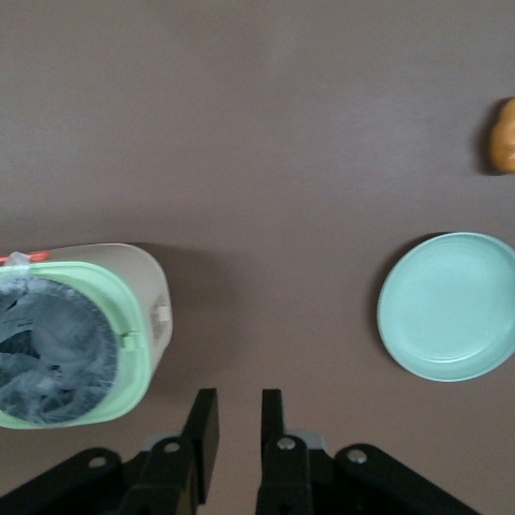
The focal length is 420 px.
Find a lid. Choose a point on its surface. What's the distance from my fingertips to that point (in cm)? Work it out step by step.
Where the fingertips would meet: pixel (242, 400), depth ≈ 15.5 cm
Lid: pixel (458, 299), depth ≈ 53.3 cm
Forward = object depth − fingertip depth = 53.3 − 15.5 = 37.8 cm
Right of the fingertips ≈ 25.5 cm
Down from the fingertips ≈ 0.1 cm
Total distance = √(forward² + right² + down²) = √(37.8² + 25.5² + 0.1²) = 45.6 cm
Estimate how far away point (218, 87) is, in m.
0.49
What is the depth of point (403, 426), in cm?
57.7
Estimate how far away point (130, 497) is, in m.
0.08
